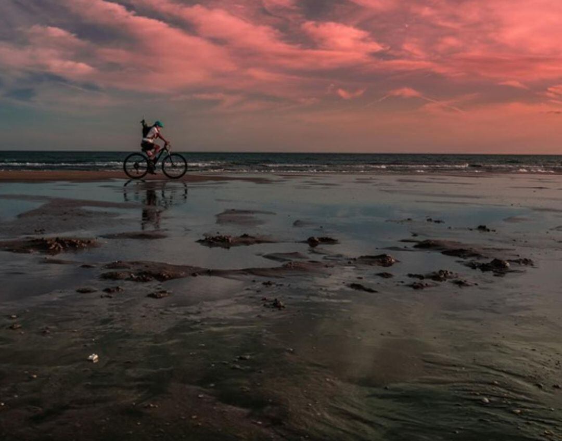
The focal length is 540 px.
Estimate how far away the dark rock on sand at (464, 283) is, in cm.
696.9
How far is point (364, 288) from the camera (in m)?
6.60
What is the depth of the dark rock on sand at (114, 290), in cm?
610.2
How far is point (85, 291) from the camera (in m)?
6.08
